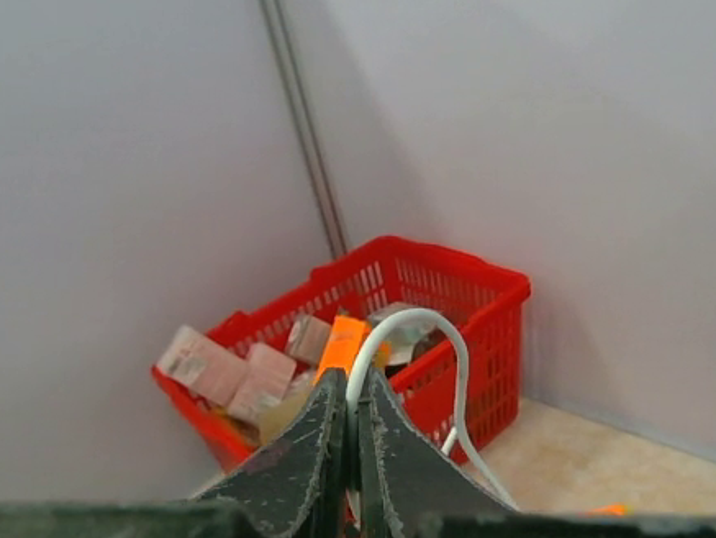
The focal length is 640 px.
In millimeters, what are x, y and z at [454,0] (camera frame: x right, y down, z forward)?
(118, -326, 790)

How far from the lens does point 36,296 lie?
32.63 inches

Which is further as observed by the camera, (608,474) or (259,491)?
(608,474)

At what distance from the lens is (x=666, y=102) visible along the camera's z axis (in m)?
0.670

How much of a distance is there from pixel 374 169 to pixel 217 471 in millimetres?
563

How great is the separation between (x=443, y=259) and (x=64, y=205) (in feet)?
1.743

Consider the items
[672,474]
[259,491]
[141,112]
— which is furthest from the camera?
[141,112]

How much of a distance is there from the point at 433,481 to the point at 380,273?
0.998 meters

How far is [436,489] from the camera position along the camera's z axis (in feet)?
0.260

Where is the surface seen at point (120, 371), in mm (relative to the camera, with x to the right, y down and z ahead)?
(-342, 148, 924)

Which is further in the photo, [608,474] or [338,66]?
[338,66]

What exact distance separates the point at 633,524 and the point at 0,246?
0.881 metres

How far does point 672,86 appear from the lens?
65.7 centimetres

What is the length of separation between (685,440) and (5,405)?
899 mm

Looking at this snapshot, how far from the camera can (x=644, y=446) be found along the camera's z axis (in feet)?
2.818

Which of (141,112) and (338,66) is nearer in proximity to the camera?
(141,112)

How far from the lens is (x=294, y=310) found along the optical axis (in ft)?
3.244

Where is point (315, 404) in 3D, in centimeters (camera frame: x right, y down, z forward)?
(-0.8, 2.5, 11.6)

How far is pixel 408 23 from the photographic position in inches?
33.67

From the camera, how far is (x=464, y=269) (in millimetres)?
944

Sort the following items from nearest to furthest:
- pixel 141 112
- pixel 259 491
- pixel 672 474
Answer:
pixel 259 491 → pixel 672 474 → pixel 141 112

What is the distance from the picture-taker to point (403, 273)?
107.0 centimetres

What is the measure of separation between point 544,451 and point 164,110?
71.8 centimetres
